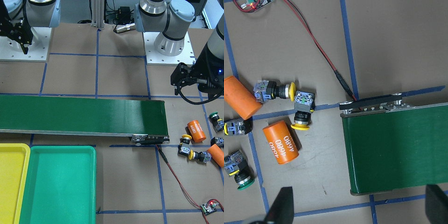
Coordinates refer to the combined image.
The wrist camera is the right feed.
Question: How far to the side of the end effector does the belt at (x=414, y=145) lie?
Answer: Right: 0.121 meters.

Question: Give me the depth of the belt at (x=414, y=145).
Answer: Approximately 0.399 meters.

